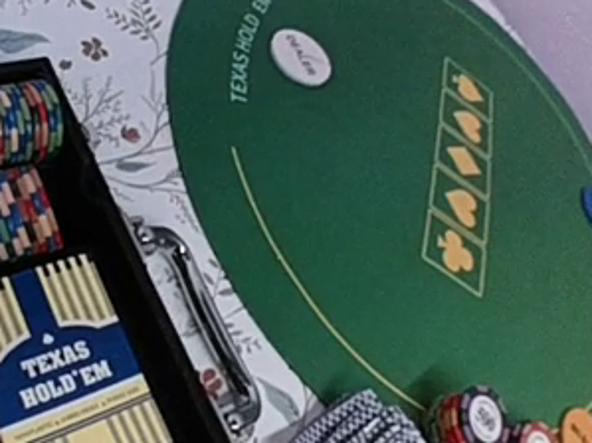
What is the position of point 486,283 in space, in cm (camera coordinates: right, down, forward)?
(13.2, 4.3, 45.6)

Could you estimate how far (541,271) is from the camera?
0.50m

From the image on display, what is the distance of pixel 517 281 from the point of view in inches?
18.90

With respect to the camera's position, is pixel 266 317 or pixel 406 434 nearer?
pixel 406 434

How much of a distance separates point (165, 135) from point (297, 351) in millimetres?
138

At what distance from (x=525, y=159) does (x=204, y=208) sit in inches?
12.98

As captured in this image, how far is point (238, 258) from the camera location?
13.95 inches

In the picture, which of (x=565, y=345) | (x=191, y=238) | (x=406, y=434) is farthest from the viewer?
(x=565, y=345)

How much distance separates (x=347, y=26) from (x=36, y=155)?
302 mm

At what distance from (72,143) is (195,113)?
4.26 inches

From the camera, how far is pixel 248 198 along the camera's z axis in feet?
1.23

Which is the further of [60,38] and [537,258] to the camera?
[537,258]

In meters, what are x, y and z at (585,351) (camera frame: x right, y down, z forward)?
(0.228, 0.100, 0.493)

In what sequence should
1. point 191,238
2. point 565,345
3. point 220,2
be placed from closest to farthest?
point 191,238
point 220,2
point 565,345

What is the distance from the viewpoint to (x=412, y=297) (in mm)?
410

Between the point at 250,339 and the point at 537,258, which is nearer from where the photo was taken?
the point at 250,339

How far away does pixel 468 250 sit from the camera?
0.46 metres

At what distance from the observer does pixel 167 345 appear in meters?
0.27

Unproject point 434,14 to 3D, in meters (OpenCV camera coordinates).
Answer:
(0.133, -0.189, 0.603)

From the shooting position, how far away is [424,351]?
397 millimetres

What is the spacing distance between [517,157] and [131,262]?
390 millimetres

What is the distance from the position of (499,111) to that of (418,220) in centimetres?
19.3

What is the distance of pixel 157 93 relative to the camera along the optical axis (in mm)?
378
